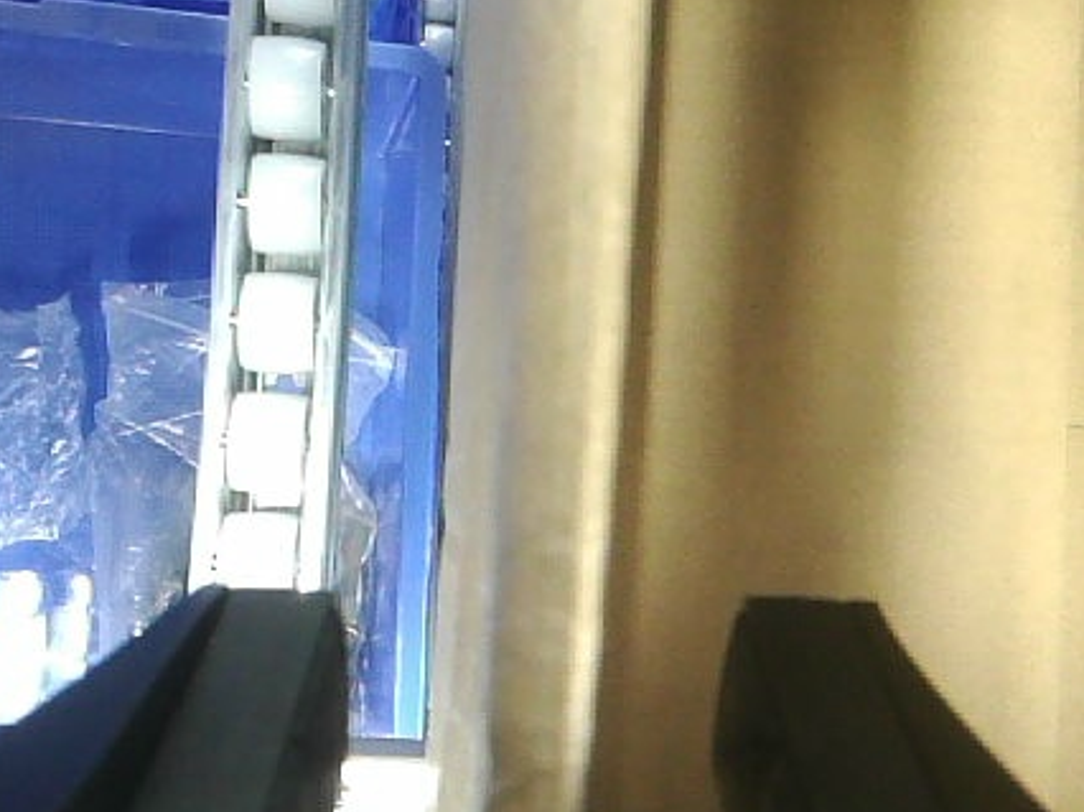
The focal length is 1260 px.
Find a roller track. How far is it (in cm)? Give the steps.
Location: (276, 240)
Edges: (216, 216), (348, 224)
Apparent size = sqrt((348 - 216)**2 + (224 - 216)**2) = 132 px
True size ~ 4.2 cm
Distance = focal length * true size / apparent size = 1260 * 4.2 / 132 = 40.1 cm
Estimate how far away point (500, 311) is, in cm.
9.3
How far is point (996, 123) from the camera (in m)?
0.344
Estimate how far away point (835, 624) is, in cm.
11.4
